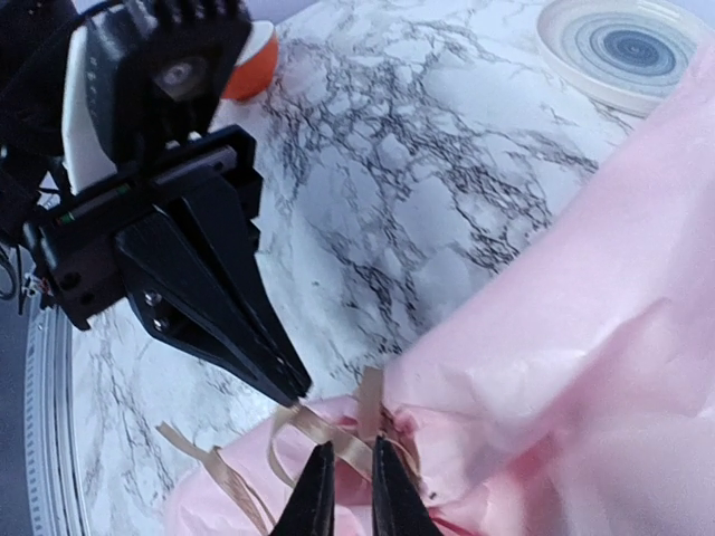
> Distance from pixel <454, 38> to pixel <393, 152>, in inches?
6.4
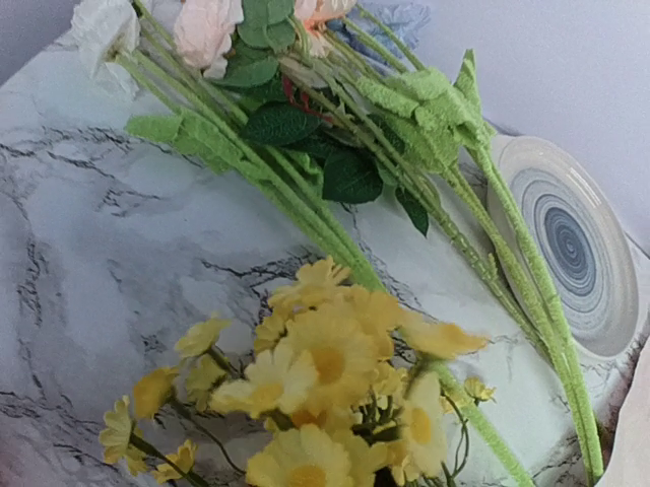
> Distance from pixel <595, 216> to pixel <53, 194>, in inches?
16.0
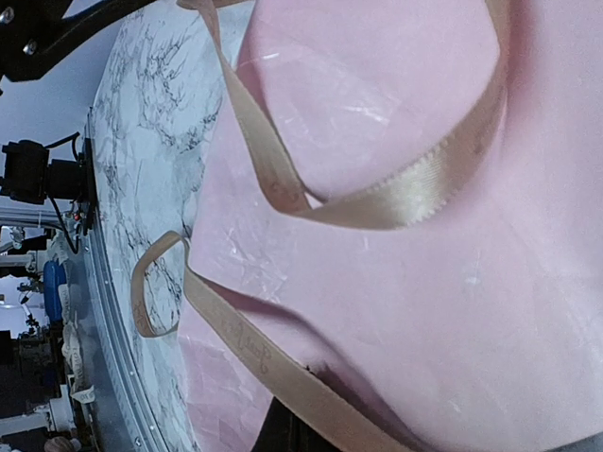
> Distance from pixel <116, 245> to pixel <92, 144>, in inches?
11.4
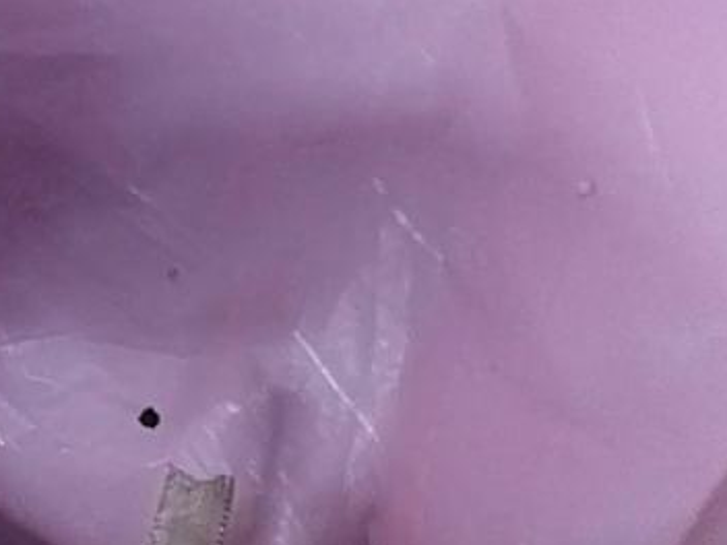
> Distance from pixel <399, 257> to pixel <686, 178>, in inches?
1.6
